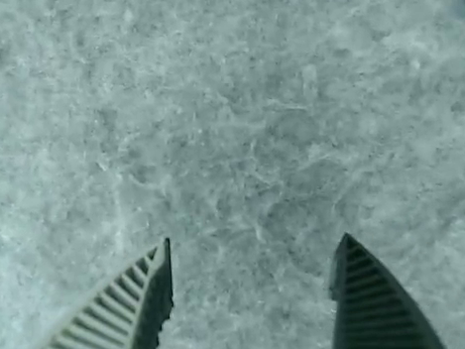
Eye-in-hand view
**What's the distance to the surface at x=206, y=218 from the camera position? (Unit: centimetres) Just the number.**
17.0

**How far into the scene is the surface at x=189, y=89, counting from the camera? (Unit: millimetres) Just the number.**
181

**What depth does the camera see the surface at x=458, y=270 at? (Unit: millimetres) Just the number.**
169

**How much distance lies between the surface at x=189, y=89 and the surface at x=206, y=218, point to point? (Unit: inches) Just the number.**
2.1

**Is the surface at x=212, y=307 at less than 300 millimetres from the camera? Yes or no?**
yes

